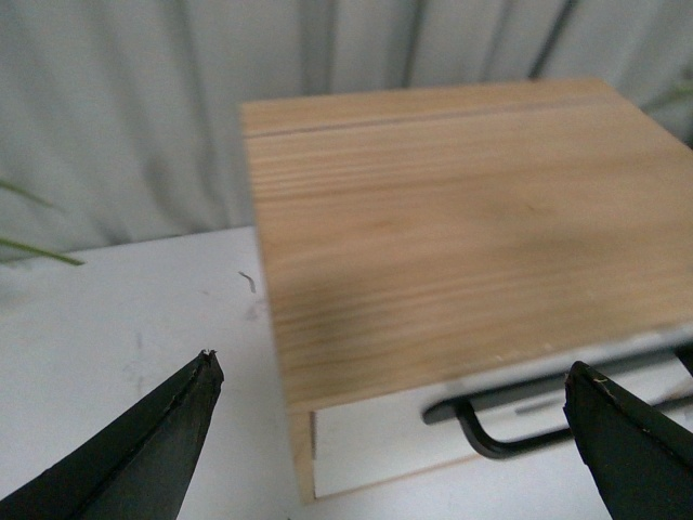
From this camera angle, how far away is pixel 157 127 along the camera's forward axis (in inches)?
16.08

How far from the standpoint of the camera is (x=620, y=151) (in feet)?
1.11

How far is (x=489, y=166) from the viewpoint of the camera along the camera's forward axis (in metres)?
0.31

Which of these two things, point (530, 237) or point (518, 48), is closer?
point (530, 237)

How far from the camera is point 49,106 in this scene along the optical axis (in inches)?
14.85

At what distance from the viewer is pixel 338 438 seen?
0.23 meters

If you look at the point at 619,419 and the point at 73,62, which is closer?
the point at 619,419

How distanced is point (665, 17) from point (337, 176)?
1.326ft

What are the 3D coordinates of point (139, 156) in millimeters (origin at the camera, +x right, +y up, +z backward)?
(-207, 110, -429)

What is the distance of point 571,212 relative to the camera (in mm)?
283

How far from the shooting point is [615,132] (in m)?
0.35

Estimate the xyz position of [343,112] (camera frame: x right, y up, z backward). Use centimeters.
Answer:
(-0.2, 12.5, -34.9)

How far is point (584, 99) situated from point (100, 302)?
0.53 metres

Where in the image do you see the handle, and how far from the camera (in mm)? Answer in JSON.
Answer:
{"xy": [501, 446], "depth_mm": 236}

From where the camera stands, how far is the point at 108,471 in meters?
0.06

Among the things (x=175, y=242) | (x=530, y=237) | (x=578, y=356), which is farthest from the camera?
(x=175, y=242)

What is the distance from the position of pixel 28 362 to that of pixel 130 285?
119 mm

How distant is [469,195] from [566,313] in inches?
3.96
